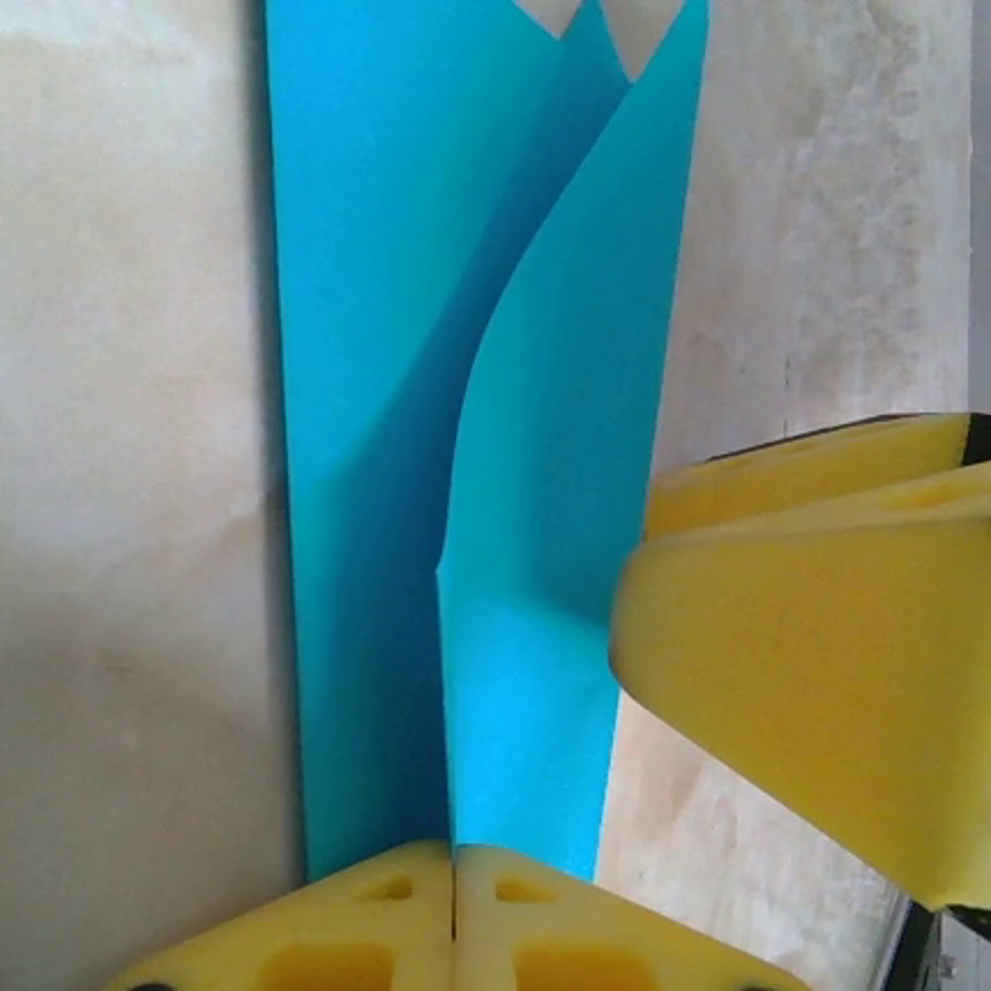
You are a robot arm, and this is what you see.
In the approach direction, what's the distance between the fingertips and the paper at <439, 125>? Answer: 3.6 cm.
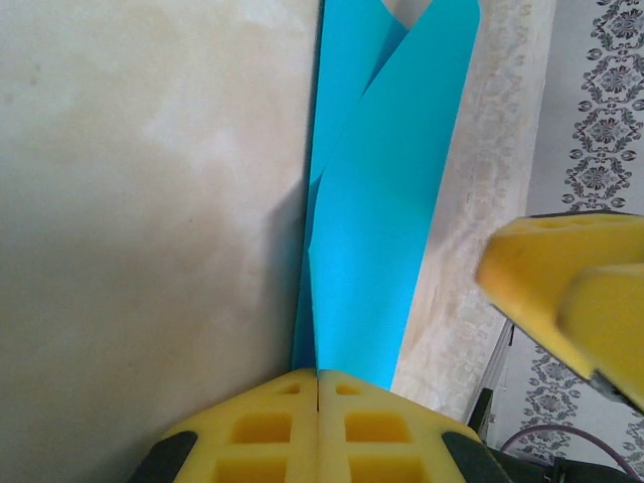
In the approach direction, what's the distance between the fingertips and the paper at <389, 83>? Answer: 4.5 cm.
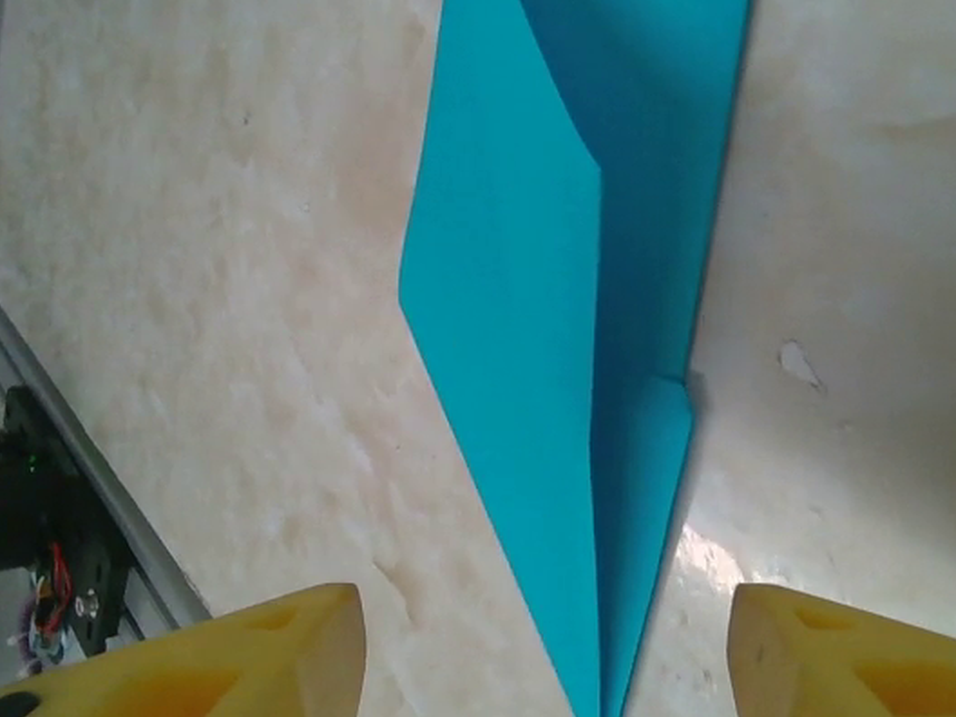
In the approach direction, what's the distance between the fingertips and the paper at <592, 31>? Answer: 11.1 cm.
